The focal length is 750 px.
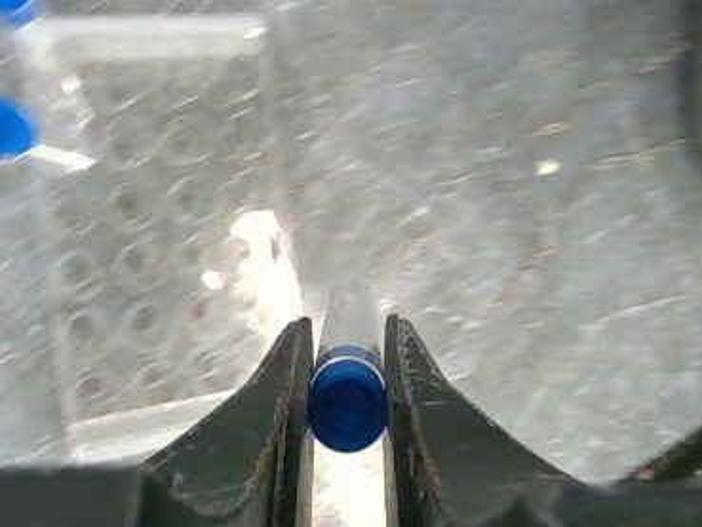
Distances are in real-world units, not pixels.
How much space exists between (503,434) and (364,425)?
38mm

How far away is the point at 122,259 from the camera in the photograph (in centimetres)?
25.5

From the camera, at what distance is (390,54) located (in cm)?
29.7

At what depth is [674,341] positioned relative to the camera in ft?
1.179

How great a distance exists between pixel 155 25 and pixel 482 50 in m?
0.135

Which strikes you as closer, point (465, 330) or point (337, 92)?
point (337, 92)

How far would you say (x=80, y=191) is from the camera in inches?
9.85

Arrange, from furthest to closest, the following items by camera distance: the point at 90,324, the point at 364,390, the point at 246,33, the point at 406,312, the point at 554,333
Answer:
the point at 554,333
the point at 406,312
the point at 246,33
the point at 90,324
the point at 364,390

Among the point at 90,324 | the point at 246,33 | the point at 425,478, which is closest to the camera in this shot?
the point at 425,478

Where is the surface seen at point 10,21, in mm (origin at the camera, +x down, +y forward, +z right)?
(-79, 242, -111)

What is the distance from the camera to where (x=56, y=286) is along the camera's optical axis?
24.9 cm

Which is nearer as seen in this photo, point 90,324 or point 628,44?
point 90,324

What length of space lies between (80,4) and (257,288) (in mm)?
115

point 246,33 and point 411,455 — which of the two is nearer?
point 411,455

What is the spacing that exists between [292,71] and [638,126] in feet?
0.562

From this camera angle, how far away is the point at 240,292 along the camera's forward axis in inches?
10.75

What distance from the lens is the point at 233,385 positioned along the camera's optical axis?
0.270m

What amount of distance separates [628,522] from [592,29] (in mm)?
339

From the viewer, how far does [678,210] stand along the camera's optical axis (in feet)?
1.176

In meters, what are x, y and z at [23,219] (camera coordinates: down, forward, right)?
(-0.014, 0.246, -0.108)

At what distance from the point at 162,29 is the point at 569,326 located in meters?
0.211

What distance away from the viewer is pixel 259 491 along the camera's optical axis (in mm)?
72

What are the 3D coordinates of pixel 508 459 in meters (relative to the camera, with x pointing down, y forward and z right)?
(0.021, 0.082, 0.017)
